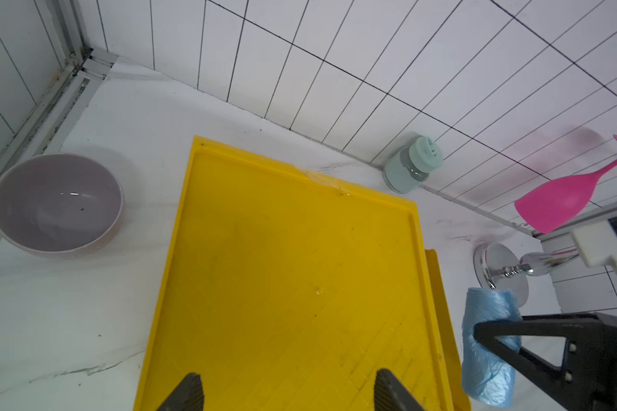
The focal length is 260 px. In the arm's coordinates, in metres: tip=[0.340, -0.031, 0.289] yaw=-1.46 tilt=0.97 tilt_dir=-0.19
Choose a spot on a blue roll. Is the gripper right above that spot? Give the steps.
Blue roll: at (485, 354)
Where the gripper would land: (242, 374)
Gap right in the picture ≈ 0.235 m
Gap up in the picture ≈ 0.011 m
Picture right, in the arm's axes = (cos(yaw), sin(yaw)) = (cos(-1.46), sin(-1.46)) = (0.111, -0.994)
Picture up, in the arm's axes = (-sin(yaw), cos(yaw)) = (0.994, 0.111)
Move = gap right × picture right + gap up × picture up = 0.235 × (0.111, -0.994) + 0.011 × (0.994, 0.111) = (0.037, -0.232) m
Goal = tip + move = (0.340, -0.031) + (0.037, -0.232) = (0.377, -0.263) m
Length of the move = √(0.037² + (-0.232)²) = 0.235 m
Lined up (within 0.02 m)? 0.235 ≥ 0.02, so no
